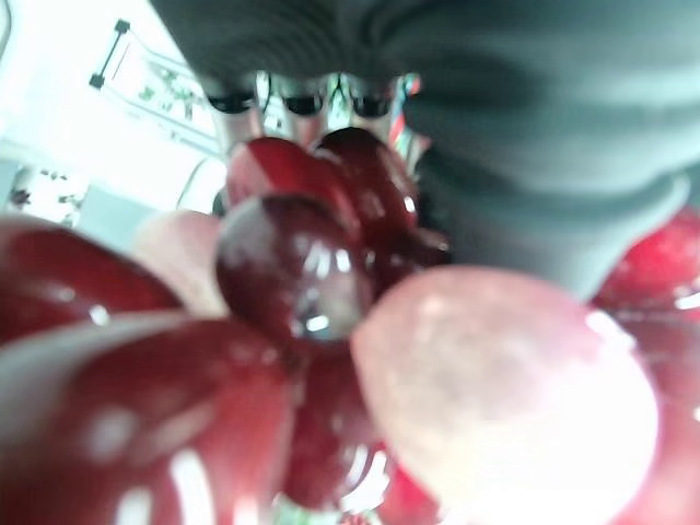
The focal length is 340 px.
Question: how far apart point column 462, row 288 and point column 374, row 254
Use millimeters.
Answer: 26mm

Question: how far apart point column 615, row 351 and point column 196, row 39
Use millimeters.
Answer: 121mm

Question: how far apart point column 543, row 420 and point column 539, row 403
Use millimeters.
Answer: 4mm

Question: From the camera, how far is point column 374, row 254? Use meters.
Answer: 0.093m

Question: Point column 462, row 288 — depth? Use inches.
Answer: 3.1in

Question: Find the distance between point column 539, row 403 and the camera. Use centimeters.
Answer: 6.9cm

